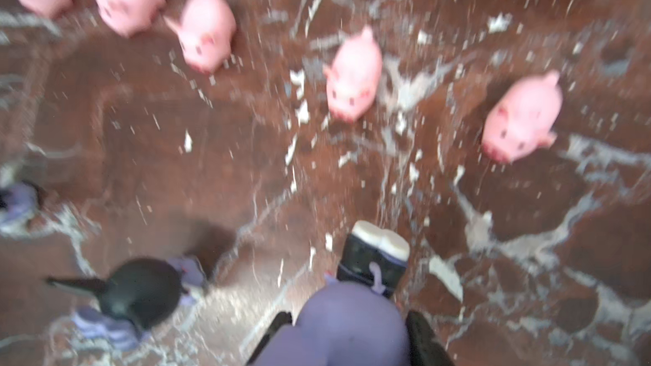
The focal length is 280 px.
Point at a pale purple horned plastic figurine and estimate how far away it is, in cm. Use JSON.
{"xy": [345, 348], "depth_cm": 7.3}
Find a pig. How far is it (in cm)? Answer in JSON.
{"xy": [520, 121], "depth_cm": 15.5}
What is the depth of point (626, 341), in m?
0.158
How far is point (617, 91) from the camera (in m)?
0.177
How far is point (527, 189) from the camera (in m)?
0.174
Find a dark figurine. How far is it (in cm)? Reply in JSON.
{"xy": [142, 292], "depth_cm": 13.6}
